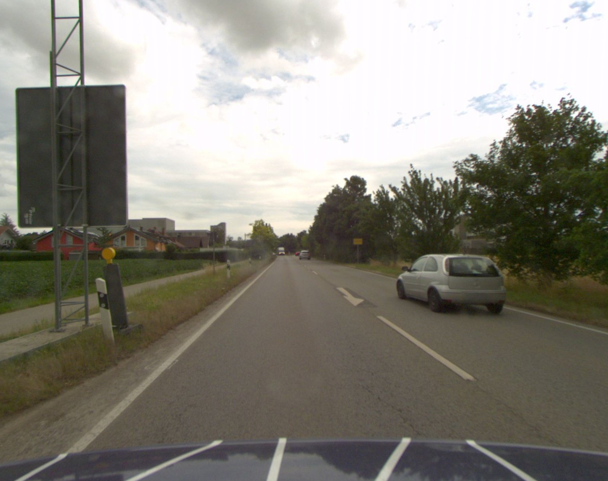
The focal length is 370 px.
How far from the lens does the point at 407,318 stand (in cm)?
876

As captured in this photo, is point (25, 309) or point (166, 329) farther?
point (25, 309)

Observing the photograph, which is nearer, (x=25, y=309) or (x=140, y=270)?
(x=25, y=309)

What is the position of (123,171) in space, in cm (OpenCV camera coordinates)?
(-313, -118, 619)

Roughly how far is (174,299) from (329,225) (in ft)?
116

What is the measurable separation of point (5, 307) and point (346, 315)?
36.0ft

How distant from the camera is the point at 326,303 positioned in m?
11.1

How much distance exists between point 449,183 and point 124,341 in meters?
22.3

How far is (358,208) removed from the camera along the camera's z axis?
4367cm

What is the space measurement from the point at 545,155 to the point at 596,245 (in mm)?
3891

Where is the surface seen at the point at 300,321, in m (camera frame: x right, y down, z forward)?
(-0.10, 1.89, 8.48)

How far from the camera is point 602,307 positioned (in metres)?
10.1

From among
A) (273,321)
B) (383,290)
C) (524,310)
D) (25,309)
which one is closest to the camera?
(524,310)

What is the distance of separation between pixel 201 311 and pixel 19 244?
75368 mm

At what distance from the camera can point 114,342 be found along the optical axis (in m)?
5.55

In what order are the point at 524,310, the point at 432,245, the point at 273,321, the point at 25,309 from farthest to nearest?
the point at 432,245, the point at 25,309, the point at 273,321, the point at 524,310

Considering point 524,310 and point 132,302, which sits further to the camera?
point 132,302

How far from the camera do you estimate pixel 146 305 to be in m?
9.91

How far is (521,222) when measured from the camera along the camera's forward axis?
40.7 feet

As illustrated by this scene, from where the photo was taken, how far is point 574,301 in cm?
1162

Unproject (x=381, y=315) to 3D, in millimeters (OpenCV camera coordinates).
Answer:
(1862, 1845, 8925)

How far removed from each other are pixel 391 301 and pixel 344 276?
444 inches

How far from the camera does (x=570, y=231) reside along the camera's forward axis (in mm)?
11892
